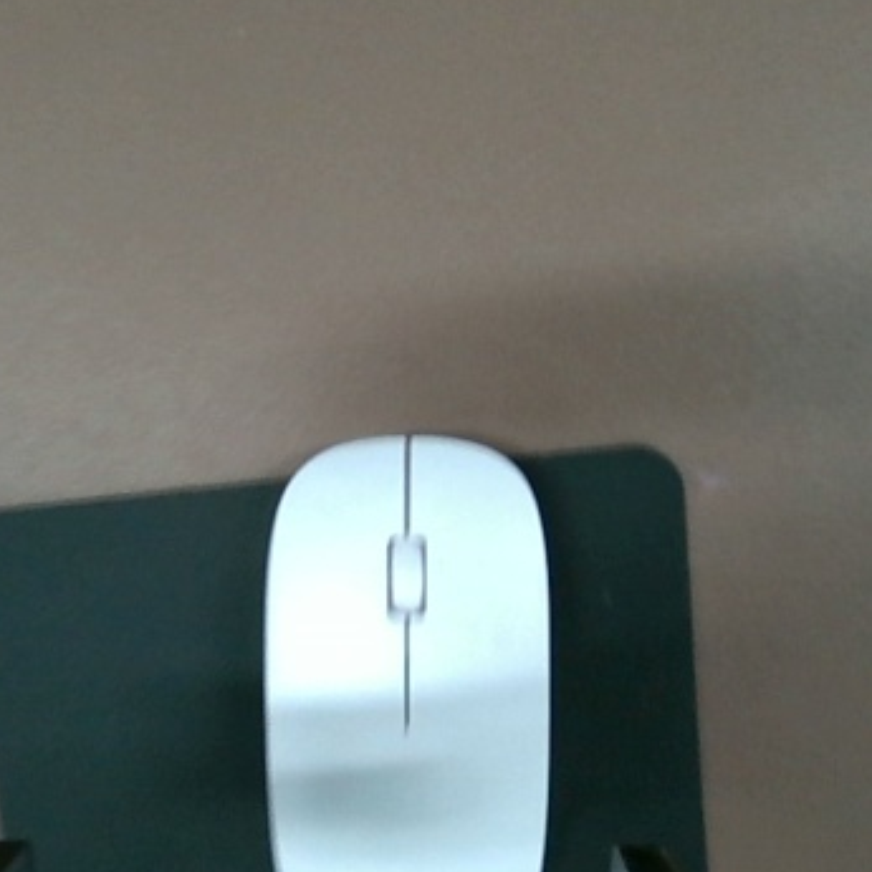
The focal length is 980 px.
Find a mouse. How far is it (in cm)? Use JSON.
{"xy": [408, 585], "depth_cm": 19.1}
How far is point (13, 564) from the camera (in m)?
0.219
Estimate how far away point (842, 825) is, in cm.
21.8
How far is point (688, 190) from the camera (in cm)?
20.4
